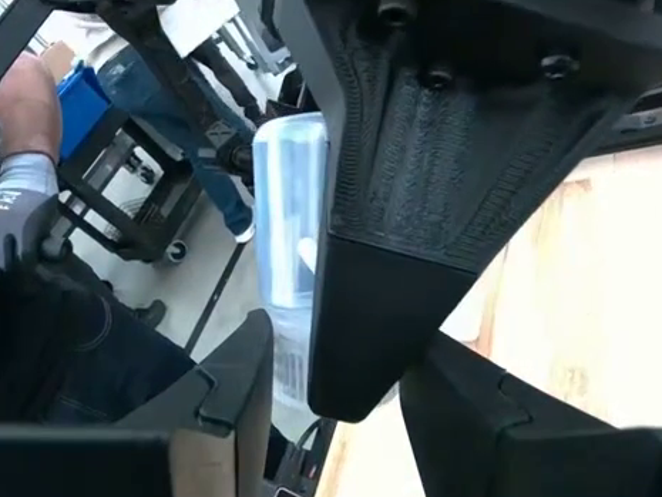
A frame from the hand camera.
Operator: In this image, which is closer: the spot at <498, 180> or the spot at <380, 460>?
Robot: The spot at <498, 180>.
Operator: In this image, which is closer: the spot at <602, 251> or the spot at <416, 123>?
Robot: The spot at <416, 123>.
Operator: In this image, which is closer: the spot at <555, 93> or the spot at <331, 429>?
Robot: The spot at <555, 93>.
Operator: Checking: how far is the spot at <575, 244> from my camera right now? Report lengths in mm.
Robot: 478 millimeters.
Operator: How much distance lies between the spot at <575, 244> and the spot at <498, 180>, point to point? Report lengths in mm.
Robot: 456 millimeters.
